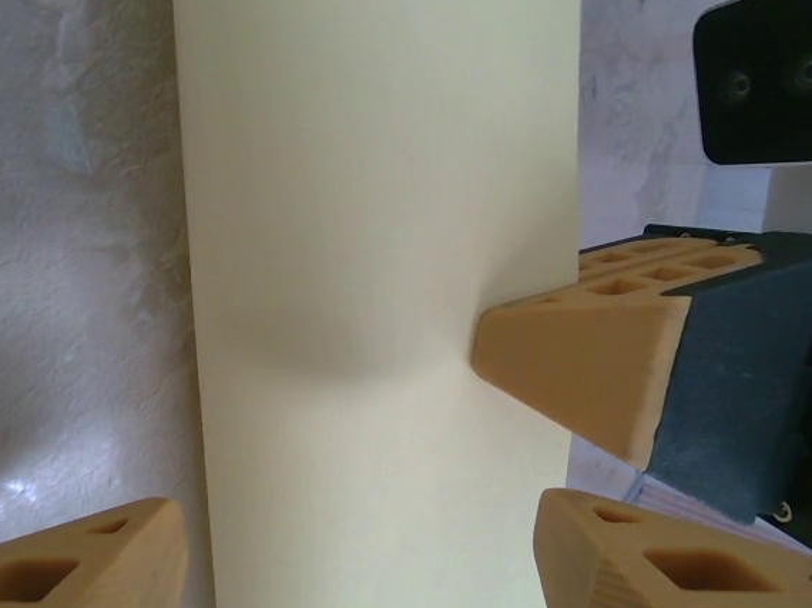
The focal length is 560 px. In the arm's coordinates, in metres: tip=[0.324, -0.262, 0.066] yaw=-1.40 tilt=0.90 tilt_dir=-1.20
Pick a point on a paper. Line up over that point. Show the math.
Paper: at (379, 126)
Spot straight below the gripper: (228, 450)
Gap right in the image: about 0.020 m
Gap up in the image: about 0.064 m
Image right, in the arm's axes = (cos(yaw), sin(yaw)) = (cos(-1.40), sin(-1.40)) = (0.170, -0.985)
Image up, in the arm's axes = (-sin(yaw), cos(yaw)) = (0.985, 0.170)
Move = gap right * image right + gap up * image up = 0.020 * (0.170, -0.985) + 0.064 * (0.985, 0.170) = (0.066, -0.009) m
New position = tip + move = (0.324, -0.262) + (0.066, -0.009) = (0.390, -0.271) m
Length of the move = sqrt(0.066^2 + (-0.009)^2) = 0.067 m
Lined up to begin with (within 0.02 m)? 0.067 >= 0.02, so no
